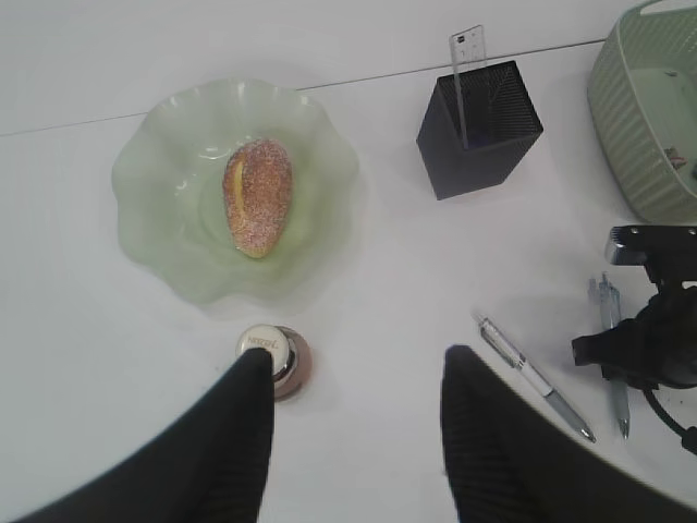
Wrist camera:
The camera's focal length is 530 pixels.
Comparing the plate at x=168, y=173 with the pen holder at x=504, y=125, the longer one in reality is the plate.
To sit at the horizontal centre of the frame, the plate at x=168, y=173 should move right.
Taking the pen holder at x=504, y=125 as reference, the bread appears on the left side in the photo.
